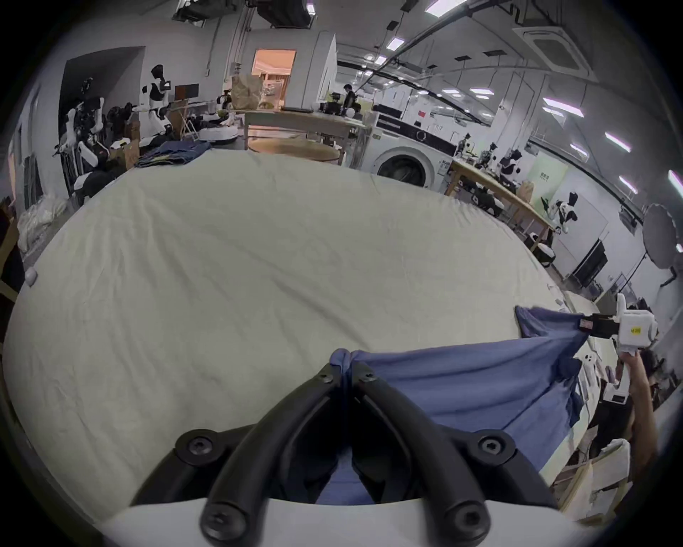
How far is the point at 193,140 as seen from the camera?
2.466m

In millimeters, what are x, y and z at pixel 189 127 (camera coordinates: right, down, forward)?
(-2792, -2685, 2351)

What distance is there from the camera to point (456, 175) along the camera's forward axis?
119.7 cm

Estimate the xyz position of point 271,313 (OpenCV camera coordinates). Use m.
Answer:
(-0.087, 0.049, 0.239)

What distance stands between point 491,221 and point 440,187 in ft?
1.877

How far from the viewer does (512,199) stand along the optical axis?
1.225 metres

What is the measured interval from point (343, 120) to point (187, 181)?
1.033 m

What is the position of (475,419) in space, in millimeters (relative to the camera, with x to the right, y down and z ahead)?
(134, 146, 139)

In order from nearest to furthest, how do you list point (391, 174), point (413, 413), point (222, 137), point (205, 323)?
point (413, 413)
point (205, 323)
point (391, 174)
point (222, 137)

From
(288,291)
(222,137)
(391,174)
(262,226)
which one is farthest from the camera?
(222,137)

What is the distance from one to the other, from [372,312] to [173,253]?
32.6 centimetres

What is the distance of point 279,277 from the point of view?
280 mm

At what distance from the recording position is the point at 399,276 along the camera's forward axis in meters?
0.351

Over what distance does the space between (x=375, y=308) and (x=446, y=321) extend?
0.428 feet

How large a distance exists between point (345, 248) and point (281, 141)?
63.88 inches

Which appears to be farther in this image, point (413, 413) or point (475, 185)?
point (475, 185)

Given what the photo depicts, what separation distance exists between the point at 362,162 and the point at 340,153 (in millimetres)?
342

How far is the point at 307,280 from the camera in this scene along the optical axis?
0.291 meters

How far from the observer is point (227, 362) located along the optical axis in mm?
182

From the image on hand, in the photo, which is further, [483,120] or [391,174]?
[483,120]

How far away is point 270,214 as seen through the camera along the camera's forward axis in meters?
0.384

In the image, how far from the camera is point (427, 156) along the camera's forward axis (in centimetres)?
109.4

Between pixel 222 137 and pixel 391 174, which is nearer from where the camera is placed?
pixel 391 174
